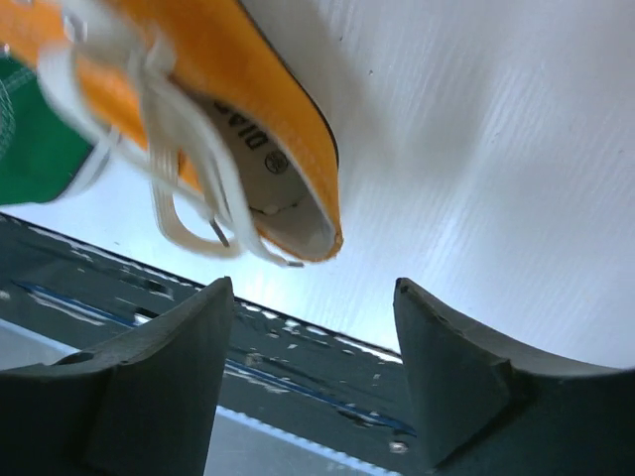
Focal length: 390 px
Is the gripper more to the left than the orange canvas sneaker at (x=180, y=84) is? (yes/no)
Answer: no
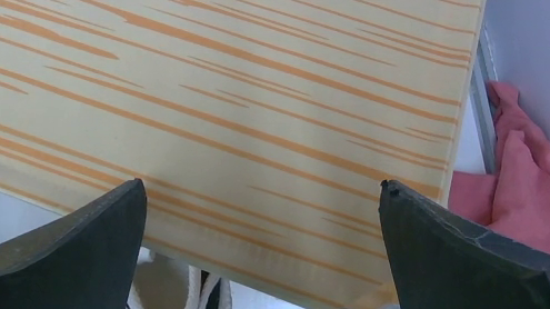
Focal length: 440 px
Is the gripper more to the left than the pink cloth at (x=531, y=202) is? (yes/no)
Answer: yes
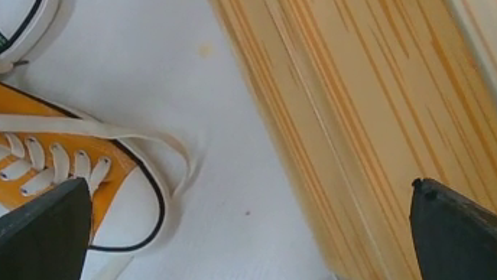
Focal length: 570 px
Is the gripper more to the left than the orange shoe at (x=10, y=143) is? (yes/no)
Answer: no
